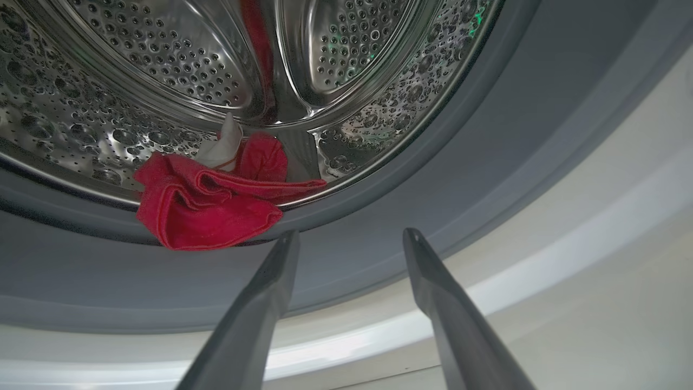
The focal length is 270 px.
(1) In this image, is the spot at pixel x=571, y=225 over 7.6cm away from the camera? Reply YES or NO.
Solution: YES
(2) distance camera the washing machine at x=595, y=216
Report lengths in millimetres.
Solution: The washing machine at x=595, y=216 sits about 124mm away.
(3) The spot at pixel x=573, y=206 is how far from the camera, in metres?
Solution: Estimated at 0.126m.
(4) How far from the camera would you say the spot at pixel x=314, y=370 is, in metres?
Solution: Around 0.205m.
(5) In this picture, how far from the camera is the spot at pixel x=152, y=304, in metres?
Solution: Depth: 0.140m.
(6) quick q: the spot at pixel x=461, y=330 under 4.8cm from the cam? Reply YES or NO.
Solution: NO
